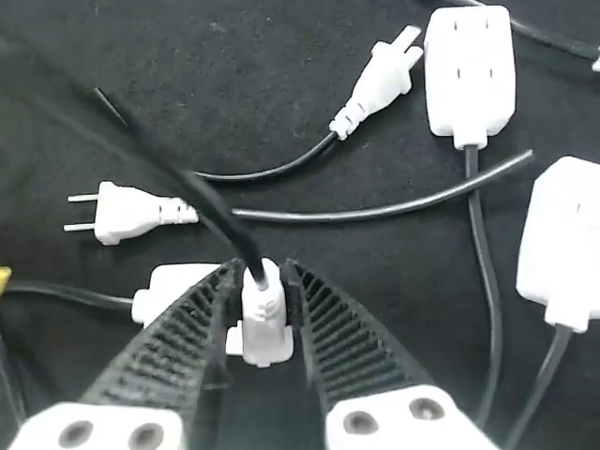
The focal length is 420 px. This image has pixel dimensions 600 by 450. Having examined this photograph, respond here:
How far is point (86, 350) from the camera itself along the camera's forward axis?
163 millimetres

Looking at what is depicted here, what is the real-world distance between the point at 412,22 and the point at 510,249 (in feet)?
0.361

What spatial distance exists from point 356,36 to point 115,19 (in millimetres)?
121

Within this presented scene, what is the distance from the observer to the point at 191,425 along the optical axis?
7.5cm

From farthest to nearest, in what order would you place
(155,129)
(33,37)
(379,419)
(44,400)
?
(33,37) > (155,129) > (44,400) > (379,419)

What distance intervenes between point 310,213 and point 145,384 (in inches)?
3.92

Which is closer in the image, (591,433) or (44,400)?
(591,433)

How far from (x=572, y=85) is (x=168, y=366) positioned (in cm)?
18.7

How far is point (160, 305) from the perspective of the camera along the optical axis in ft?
0.496

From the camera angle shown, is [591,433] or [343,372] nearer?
[343,372]

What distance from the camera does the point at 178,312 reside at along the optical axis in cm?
10.4

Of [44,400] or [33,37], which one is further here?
[33,37]

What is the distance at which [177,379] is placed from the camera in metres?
0.085

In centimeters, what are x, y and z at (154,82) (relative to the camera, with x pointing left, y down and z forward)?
(6.5, -6.3, 19.9)

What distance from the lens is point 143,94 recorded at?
19.8cm

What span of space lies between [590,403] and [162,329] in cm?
13.8

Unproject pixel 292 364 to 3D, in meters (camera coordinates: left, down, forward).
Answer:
(0.000, 0.052, 0.153)

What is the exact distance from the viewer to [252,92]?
0.192 meters

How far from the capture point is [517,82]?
0.588 ft

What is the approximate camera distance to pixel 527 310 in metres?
0.150

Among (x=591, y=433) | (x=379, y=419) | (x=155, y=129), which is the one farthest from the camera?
(x=155, y=129)

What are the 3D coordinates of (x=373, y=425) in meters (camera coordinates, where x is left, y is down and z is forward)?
(-0.014, 0.037, 0.076)

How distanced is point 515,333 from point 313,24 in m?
0.156
